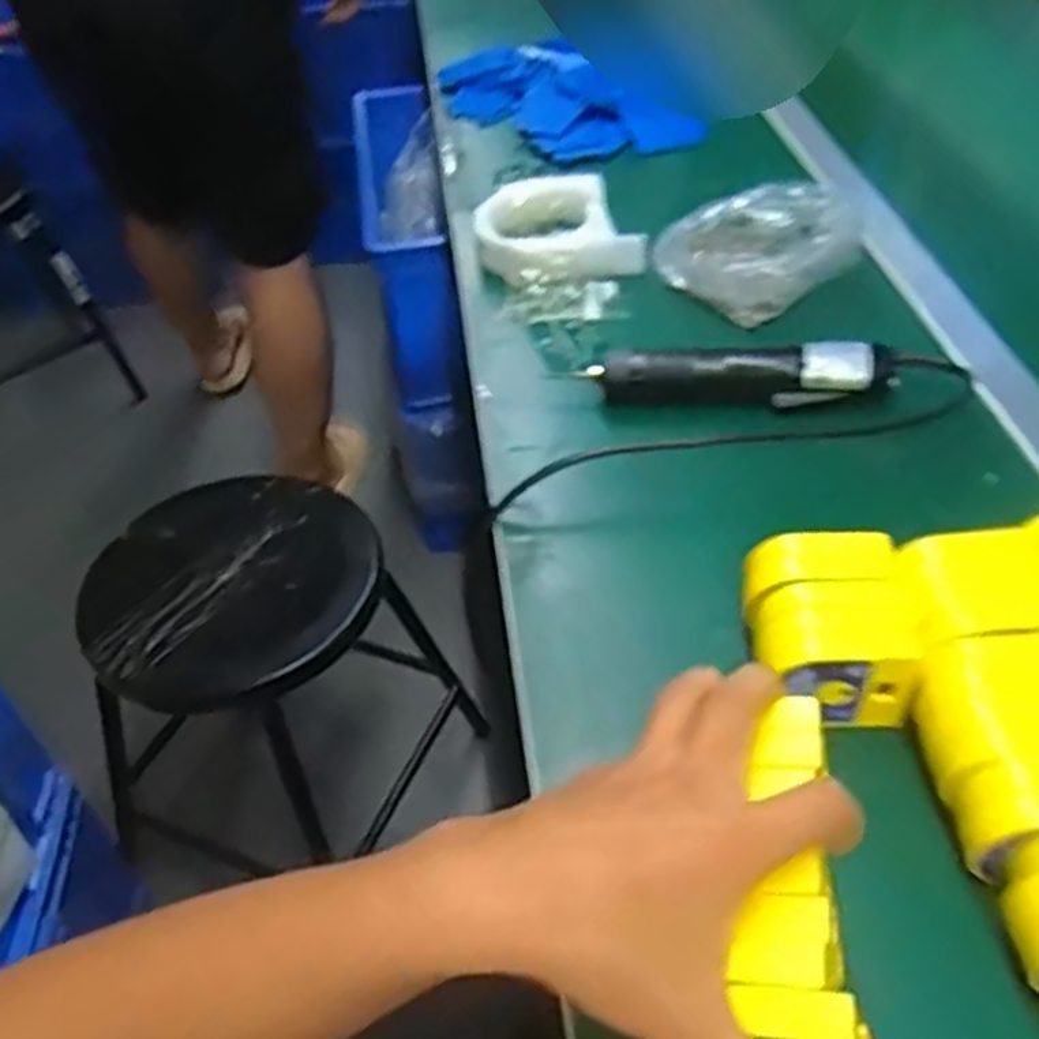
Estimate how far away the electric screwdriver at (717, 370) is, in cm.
67.6
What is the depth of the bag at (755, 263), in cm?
79.2
